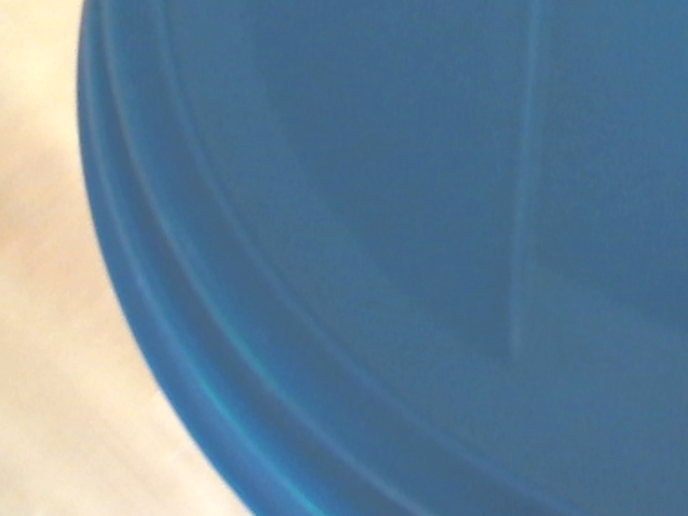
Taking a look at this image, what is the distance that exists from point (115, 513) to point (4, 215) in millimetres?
126

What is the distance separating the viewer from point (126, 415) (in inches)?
17.29

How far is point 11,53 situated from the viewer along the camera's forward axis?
1.348ft

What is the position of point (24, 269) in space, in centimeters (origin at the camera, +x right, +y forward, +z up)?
(-12.2, 42.9, -0.4)

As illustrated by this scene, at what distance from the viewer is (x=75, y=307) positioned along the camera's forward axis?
431mm

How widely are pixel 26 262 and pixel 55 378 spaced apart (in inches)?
1.86

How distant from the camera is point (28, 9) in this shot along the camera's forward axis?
40.7 cm

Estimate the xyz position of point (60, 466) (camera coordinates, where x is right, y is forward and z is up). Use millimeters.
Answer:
(-112, 445, -82)

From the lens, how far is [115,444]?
44.2 cm

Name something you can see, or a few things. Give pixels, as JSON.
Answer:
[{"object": "blue lid", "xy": [532, 228]}]

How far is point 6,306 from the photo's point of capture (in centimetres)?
43.2

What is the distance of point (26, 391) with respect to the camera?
43.9cm

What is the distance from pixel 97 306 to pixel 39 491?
80 millimetres

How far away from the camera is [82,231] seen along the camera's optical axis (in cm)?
42.5
